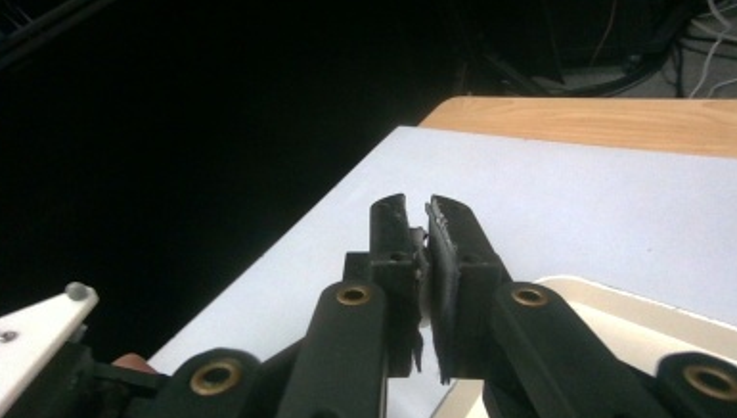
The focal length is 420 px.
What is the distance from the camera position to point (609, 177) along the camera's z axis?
12.66 inches

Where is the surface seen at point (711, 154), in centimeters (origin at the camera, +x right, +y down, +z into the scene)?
(26.5, -4.2, 31.4)

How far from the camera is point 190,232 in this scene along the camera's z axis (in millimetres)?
1016

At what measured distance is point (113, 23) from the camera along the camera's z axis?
863 mm

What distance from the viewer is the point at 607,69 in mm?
1375

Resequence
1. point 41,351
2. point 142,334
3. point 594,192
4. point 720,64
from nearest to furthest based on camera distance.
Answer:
point 41,351
point 594,192
point 142,334
point 720,64

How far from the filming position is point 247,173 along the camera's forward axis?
1.066 m

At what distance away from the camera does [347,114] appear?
1.206m

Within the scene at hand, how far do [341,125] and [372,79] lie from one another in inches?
6.81

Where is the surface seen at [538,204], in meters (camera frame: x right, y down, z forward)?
(0.140, -0.004, 0.339)

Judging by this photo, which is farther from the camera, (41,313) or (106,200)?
(106,200)

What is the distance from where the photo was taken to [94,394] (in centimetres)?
18.0

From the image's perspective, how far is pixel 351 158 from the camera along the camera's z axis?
123.8cm

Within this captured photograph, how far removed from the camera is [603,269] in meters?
0.269

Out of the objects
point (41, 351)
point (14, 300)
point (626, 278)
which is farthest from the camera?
point (14, 300)

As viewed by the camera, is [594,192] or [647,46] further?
[647,46]

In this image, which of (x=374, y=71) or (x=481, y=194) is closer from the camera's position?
(x=481, y=194)

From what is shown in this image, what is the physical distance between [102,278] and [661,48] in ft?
5.596

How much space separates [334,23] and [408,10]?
0.915 feet

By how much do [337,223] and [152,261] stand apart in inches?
28.04

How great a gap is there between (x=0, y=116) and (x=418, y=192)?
2.774 ft

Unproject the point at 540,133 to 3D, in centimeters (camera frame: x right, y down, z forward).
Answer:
(18.2, -8.0, 43.6)

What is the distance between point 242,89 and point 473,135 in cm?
73.3
